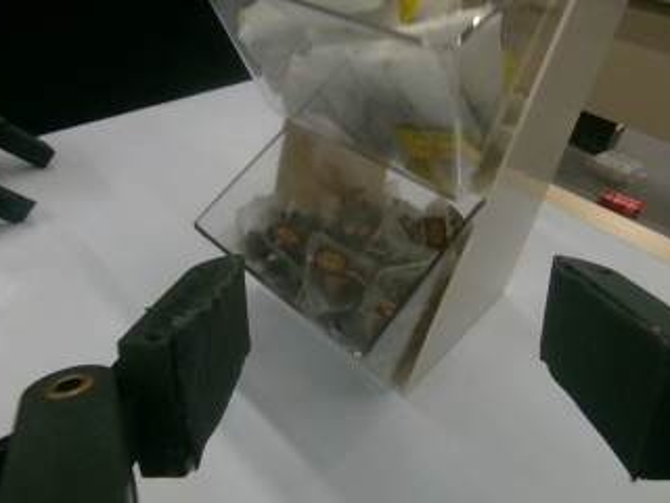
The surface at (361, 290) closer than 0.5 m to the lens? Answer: Yes.
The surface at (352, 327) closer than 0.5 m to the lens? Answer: Yes.
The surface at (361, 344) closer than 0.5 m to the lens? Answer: Yes.
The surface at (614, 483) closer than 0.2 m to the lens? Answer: No.
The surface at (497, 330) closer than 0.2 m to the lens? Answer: No.
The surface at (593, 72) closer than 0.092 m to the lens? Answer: No.
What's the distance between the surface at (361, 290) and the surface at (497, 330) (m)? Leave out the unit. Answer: 0.120
